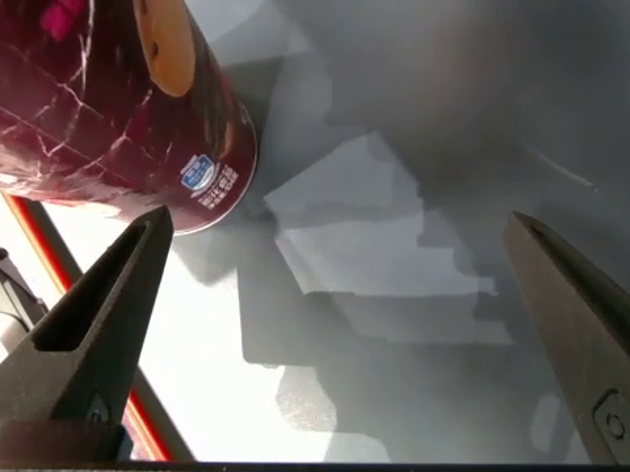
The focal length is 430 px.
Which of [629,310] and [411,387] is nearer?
[629,310]

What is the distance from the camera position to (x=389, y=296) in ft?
0.603

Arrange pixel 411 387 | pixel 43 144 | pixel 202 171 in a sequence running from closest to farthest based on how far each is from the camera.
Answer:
pixel 43 144, pixel 202 171, pixel 411 387

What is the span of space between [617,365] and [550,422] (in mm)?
117

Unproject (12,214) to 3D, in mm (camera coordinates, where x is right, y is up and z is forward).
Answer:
(-150, 11, 208)

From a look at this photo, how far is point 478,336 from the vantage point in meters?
0.178

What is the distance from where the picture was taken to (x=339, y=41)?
19.4 cm

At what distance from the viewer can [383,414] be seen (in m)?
0.179

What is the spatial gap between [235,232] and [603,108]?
16.2 cm

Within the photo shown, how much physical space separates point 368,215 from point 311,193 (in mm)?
27

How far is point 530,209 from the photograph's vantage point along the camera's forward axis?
179mm

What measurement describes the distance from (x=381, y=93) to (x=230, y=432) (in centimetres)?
16.3

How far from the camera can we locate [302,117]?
195 millimetres

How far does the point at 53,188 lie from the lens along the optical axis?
0.090 meters

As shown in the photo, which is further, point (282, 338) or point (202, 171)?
point (282, 338)

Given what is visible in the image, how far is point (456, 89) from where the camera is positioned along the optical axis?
187 mm

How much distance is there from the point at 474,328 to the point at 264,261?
0.308ft

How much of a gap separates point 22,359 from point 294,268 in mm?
126

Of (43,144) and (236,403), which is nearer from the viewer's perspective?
(43,144)

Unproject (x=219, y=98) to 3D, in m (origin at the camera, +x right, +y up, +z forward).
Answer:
(-0.028, 0.041, 0.126)

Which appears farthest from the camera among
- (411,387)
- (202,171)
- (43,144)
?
(411,387)

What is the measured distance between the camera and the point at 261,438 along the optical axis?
0.598ft

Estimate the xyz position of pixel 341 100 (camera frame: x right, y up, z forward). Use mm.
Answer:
(12, 62, 193)
